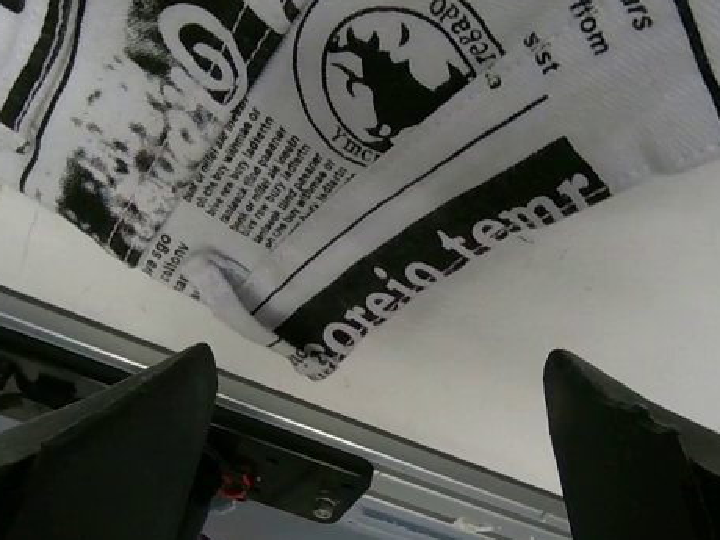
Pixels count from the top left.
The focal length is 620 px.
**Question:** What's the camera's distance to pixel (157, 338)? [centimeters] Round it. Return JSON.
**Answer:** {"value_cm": 26}

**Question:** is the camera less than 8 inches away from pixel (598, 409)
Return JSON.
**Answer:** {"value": true}

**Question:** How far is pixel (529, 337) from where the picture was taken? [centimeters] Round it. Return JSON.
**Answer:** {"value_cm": 21}

